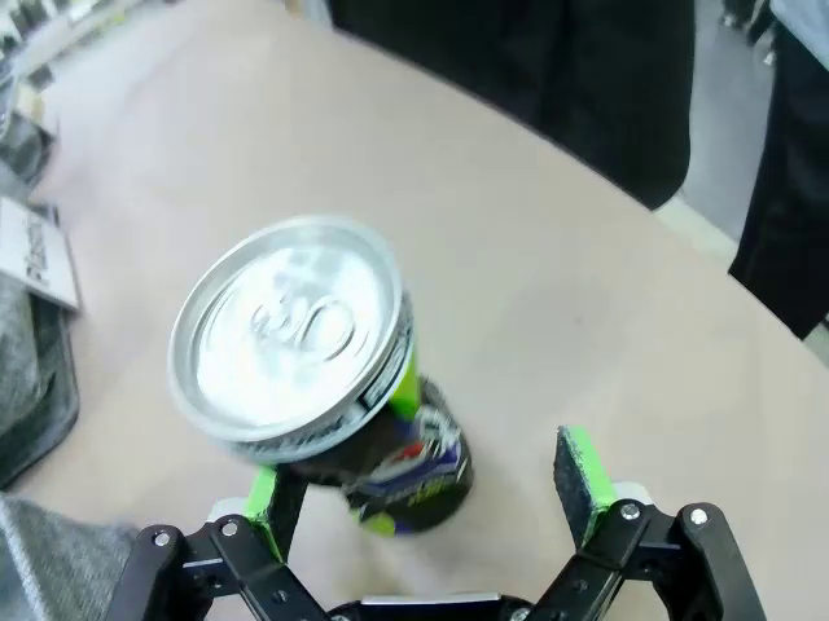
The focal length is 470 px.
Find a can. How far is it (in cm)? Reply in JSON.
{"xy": [292, 365], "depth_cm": 9.1}
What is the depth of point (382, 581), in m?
0.178
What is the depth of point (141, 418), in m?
0.232
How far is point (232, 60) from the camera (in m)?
0.451
